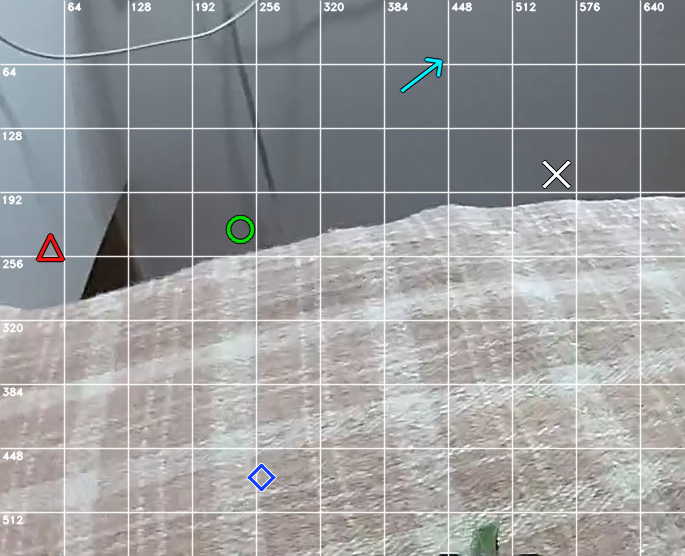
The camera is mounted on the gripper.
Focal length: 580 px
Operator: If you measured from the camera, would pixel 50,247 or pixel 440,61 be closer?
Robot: pixel 50,247
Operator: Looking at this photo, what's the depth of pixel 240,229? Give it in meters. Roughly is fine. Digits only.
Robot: 0.66
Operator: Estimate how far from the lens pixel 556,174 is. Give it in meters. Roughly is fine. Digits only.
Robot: 0.65
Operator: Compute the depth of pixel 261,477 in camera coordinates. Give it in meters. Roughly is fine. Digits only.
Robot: 0.14
